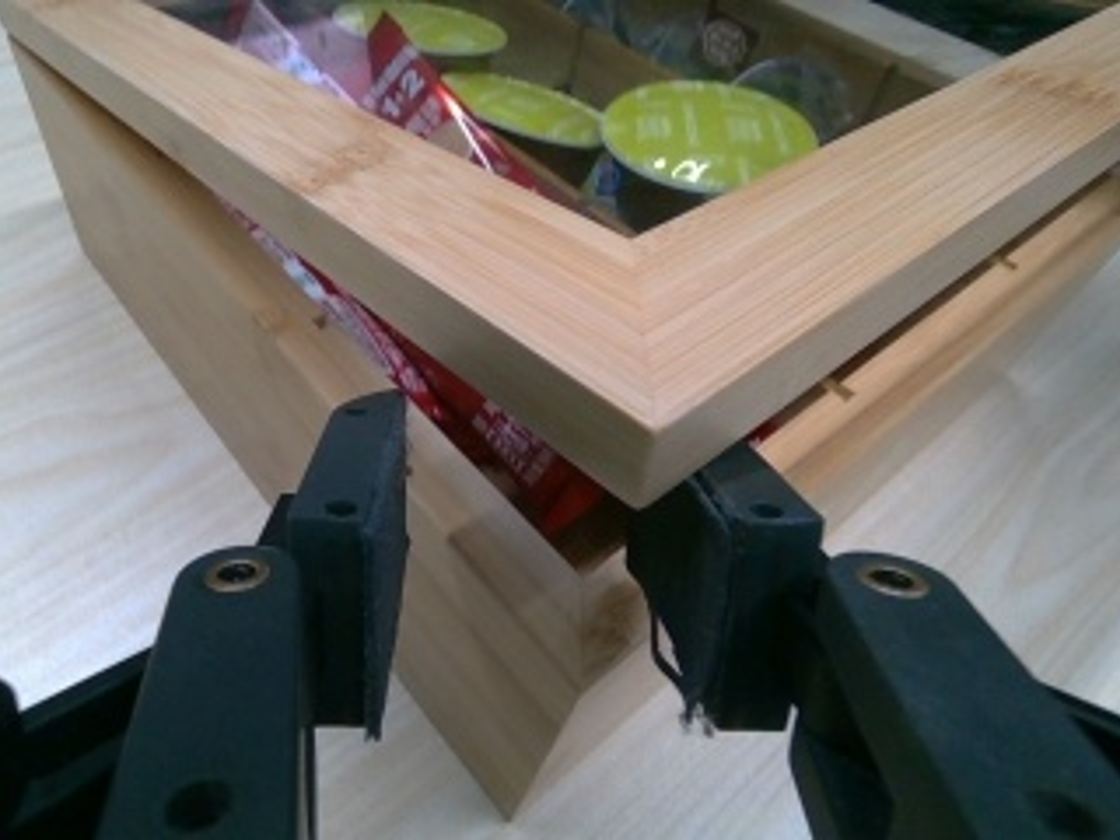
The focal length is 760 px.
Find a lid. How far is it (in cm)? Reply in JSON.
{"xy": [701, 134], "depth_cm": 18.6}
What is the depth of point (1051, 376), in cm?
25.8
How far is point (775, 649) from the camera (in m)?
0.075
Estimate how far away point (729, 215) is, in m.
0.094
